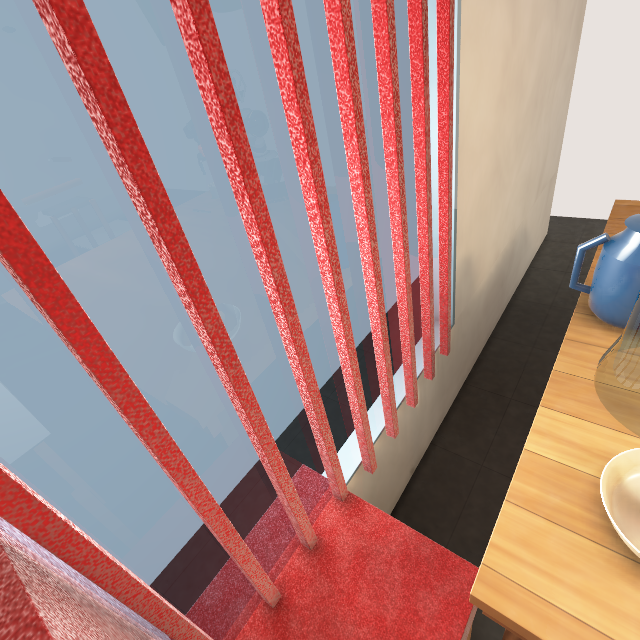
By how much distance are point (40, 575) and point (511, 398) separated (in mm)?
1862

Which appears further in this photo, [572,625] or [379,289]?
[379,289]

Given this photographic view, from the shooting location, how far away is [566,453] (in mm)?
788

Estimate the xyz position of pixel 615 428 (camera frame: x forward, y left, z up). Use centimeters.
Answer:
(81.1, -62.5, -23.0)

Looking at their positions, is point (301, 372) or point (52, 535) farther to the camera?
point (301, 372)

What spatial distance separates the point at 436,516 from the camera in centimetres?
146.4

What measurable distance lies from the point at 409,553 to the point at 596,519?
0.376 m

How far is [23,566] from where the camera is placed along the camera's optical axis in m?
0.381

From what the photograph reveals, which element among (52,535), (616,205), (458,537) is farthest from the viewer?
(616,205)

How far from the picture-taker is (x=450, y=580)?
2.615ft

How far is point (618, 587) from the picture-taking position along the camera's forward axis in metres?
0.604

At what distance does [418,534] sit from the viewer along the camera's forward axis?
879 mm

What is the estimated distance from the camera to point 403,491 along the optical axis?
61.62 inches

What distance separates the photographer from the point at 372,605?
789 millimetres

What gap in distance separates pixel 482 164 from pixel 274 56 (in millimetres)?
1105

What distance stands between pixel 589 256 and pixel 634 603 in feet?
8.420

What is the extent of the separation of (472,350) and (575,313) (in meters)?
0.843

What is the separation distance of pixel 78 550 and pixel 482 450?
5.172 ft

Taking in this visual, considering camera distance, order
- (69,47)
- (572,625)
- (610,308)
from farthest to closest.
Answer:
(610,308) → (572,625) → (69,47)

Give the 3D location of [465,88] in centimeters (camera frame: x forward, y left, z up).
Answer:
(111.1, -42.2, 67.2)

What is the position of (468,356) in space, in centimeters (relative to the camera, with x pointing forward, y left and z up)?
(189.4, -73.4, -18.1)

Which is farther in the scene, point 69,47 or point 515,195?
point 515,195

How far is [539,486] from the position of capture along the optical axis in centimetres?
74.7
